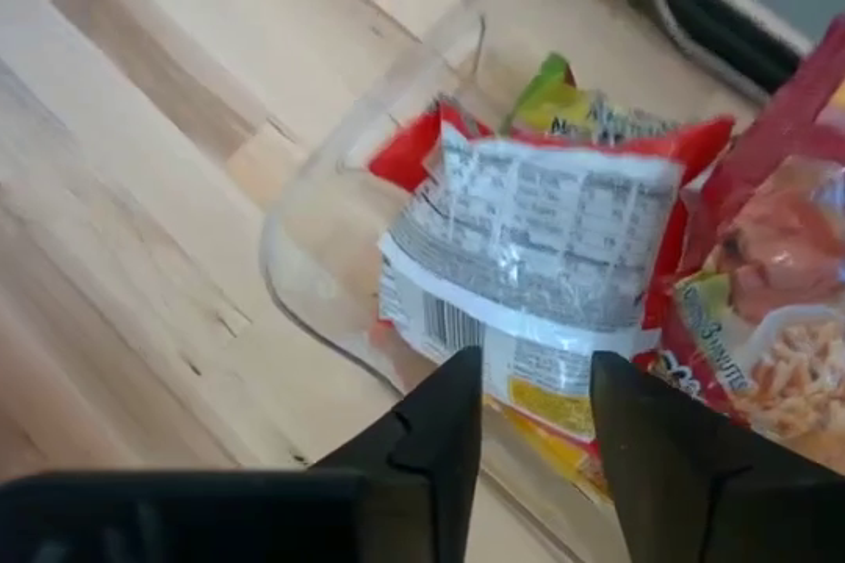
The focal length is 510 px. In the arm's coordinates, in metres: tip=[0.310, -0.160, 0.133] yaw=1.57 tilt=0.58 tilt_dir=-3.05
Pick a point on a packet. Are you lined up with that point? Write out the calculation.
Packet: at (795, 327)
Spot straight below the gripper: (533, 378)
Error right in the picture ≈ 0.062 m
Error up in the picture ≈ 0.011 m
Picture right, in the arm's axes = (cos(yaw), sin(yaw)) = (cos(1.57), sin(1.57)) = (0.001, 1.000)
Picture up, in the arm's axes = (-sin(yaw), cos(yaw)) = (-1.000, 0.001)
Move = error right × picture right + error up × picture up = 0.062 × (0.001, 1.000) + 0.011 × (-1.000, 0.001) = (-0.011, 0.062) m
New position = tip + move = (0.310, -0.160) + (-0.011, 0.062) = (0.299, -0.098) m
Distance to move = √((-0.011)² + 0.062²) = 0.063 m
Lined up (within 0.02 m)? 0.063 ≥ 0.02, so no
